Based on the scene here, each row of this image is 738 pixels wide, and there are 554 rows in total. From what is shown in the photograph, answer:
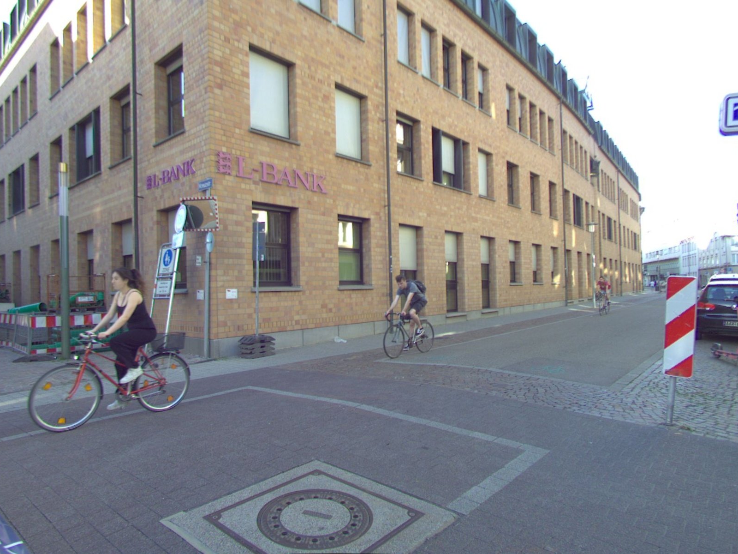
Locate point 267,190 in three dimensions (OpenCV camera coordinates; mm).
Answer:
(-2505, -2066, 11180)

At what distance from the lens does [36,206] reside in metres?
18.4

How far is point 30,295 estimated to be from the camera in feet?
63.0

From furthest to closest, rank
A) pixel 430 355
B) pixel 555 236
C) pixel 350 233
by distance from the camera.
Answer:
pixel 555 236, pixel 350 233, pixel 430 355

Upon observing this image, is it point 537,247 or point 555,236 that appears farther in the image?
point 555,236

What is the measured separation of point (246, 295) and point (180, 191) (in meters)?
2.94

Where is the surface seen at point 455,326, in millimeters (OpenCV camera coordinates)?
(3225, 1802, 17552)

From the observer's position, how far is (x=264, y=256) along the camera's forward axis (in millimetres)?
10256

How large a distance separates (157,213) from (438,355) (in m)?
7.89

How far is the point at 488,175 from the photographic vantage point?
70.6ft

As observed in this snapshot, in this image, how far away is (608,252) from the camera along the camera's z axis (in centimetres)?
4227

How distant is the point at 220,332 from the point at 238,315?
0.58 metres

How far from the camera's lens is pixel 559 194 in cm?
2879

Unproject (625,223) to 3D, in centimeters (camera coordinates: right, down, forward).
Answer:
(2763, -559, 5156)

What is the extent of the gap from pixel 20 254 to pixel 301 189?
17.8 m

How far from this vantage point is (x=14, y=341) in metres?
12.0

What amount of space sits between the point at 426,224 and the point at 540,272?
1185 cm

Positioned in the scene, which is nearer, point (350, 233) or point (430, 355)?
point (430, 355)

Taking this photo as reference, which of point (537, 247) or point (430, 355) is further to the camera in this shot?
point (537, 247)

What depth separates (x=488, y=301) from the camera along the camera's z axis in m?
21.4

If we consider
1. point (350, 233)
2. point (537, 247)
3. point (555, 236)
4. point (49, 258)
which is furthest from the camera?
point (555, 236)

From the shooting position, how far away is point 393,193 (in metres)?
15.3

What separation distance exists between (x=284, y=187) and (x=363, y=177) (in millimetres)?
3242
